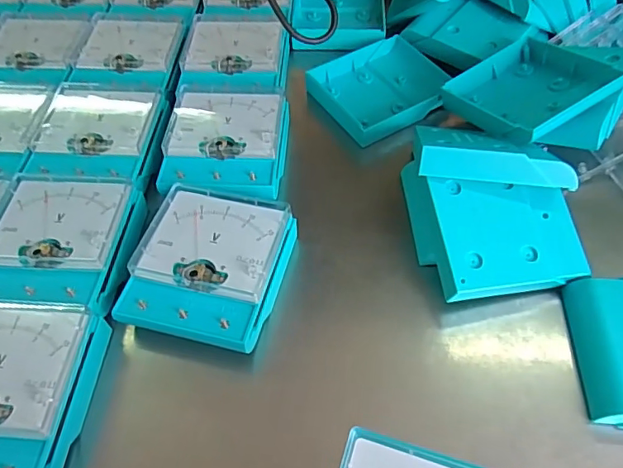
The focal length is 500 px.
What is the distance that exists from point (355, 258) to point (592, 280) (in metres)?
0.172

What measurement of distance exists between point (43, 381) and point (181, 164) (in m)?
0.194

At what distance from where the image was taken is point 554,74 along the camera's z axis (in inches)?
17.77

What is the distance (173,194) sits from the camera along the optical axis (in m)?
0.395

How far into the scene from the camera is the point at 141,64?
1.639ft

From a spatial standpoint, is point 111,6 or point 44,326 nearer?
point 44,326

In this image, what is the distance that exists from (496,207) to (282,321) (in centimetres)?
18.2

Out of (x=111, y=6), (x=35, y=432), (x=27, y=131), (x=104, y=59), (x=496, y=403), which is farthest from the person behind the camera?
(x=111, y=6)

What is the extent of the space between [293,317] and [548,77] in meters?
0.316

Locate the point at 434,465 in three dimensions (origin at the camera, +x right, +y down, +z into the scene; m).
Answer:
(0.055, 0.103, 0.223)

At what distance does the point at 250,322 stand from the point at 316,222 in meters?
0.113

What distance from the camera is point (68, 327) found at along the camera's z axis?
336 mm

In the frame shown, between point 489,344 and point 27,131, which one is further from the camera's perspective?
point 27,131

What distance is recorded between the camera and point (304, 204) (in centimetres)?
43.2

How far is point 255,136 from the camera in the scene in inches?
17.09

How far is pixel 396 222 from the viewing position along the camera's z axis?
0.416m

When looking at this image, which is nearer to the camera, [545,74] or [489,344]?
[489,344]

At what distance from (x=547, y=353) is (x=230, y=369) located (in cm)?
22.4

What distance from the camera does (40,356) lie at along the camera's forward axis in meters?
0.321

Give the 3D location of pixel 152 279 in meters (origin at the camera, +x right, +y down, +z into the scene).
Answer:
(-0.113, 0.032, 0.355)

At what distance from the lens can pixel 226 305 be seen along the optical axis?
1.131 feet

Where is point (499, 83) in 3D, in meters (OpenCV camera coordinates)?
(0.177, -0.142, 0.472)

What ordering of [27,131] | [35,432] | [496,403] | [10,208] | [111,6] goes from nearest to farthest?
[35,432] < [496,403] < [10,208] < [27,131] < [111,6]
